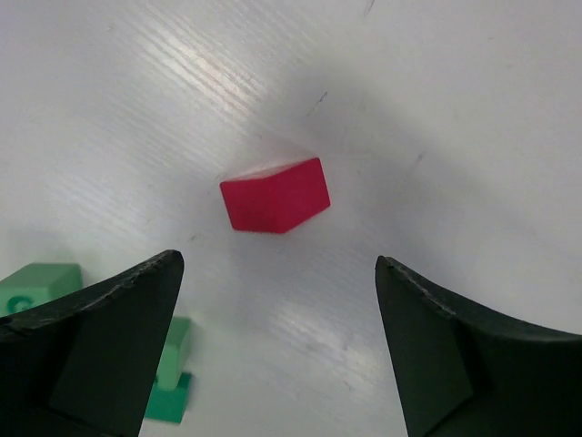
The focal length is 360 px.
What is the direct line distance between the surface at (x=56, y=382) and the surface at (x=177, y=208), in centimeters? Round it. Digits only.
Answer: 14
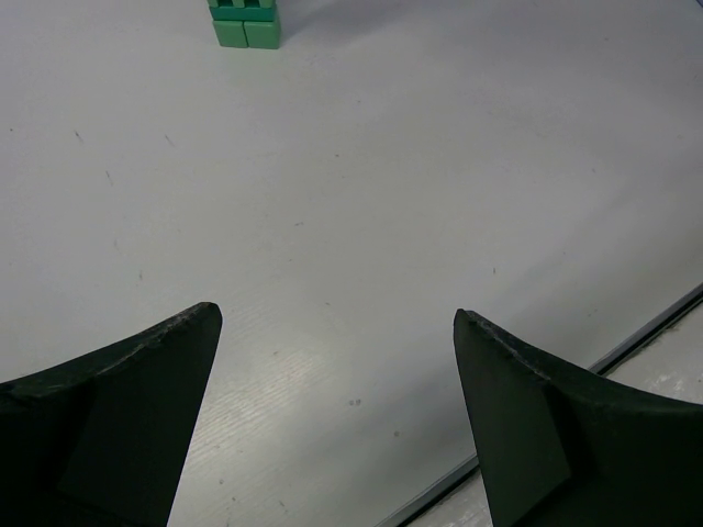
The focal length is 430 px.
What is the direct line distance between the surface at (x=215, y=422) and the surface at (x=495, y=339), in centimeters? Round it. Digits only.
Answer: 29
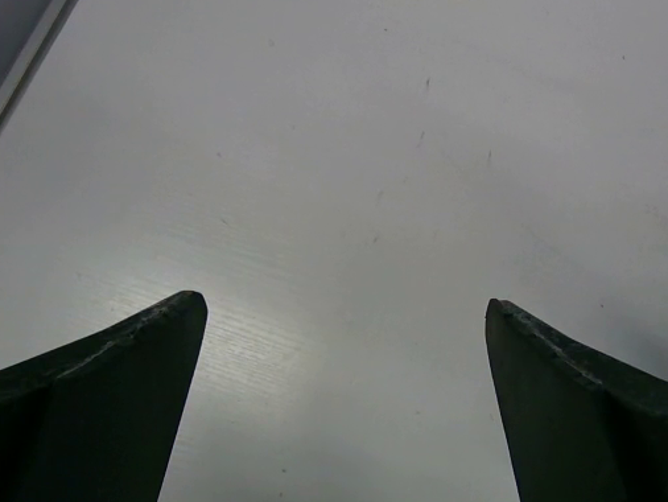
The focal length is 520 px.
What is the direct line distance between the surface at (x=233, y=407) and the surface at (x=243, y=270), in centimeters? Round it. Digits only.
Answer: 10
